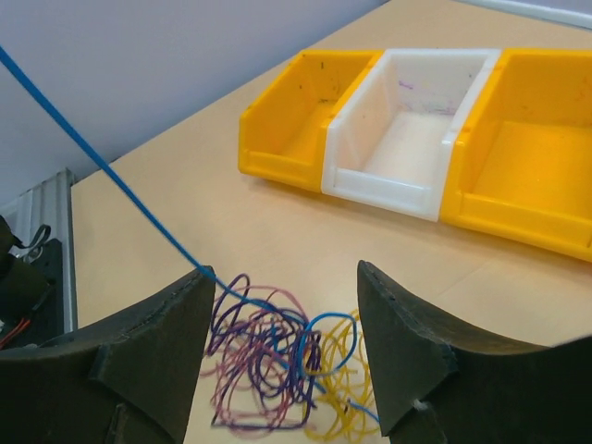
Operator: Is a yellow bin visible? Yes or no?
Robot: yes
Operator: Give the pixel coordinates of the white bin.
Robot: (416, 120)
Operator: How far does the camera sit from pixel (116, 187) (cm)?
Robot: 55.3 cm
